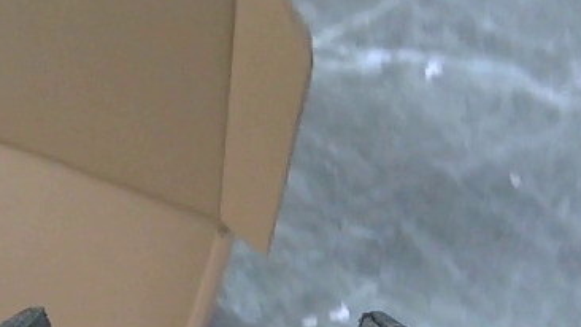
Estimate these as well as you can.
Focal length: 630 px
Which way do you shift the gripper sideways to widen the gap between it and the box at <48, 105>?
Answer:
right
Say the robot moves its gripper 70 mm forward in the direction it's pointing. Would the fingertips end up past where they'd be level with the box at <48, 105>?
Answer:
no
